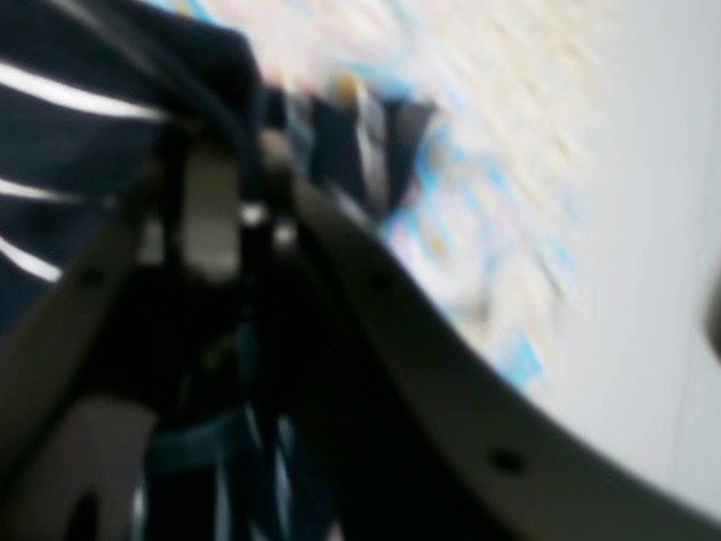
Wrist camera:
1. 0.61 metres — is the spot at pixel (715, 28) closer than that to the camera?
yes
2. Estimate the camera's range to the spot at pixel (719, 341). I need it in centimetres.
about 36.1 centimetres
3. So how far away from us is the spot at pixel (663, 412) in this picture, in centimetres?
about 34.4 centimetres
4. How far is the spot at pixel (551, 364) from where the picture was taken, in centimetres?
about 30.9 centimetres
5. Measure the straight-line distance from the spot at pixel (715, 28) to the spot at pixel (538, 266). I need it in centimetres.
about 15.6 centimetres
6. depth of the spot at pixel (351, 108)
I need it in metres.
about 0.252 metres
